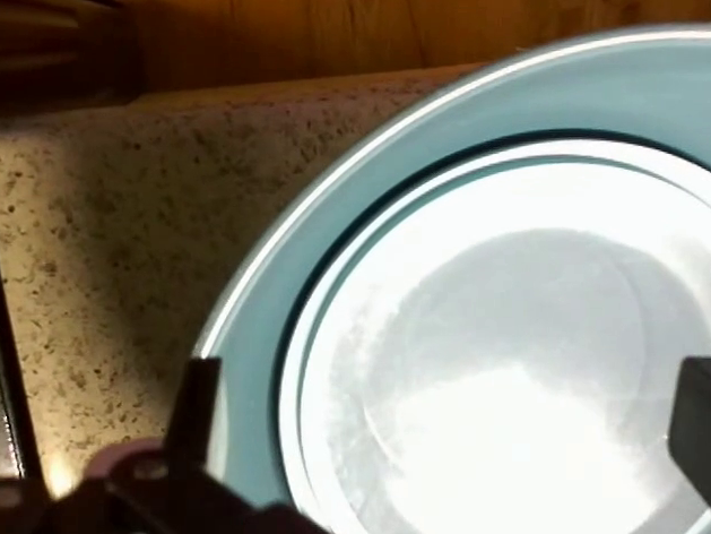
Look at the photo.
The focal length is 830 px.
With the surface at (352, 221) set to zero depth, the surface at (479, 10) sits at 86.6 cm.
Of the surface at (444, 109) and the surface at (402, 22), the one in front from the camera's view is the surface at (444, 109).
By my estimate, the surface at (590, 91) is 27.2 cm from the camera.
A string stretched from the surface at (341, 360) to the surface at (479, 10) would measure 94.4 cm.
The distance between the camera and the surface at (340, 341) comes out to 33.2 cm.
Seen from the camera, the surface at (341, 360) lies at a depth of 33.6 cm.
